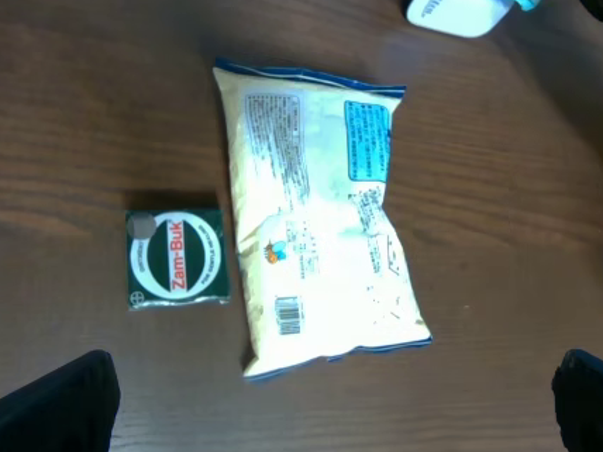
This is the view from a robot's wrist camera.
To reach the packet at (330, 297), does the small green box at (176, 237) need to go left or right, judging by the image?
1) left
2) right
2) right
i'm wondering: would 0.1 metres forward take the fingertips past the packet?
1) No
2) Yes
1) No
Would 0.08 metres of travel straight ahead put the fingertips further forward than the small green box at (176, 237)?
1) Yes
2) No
2) No
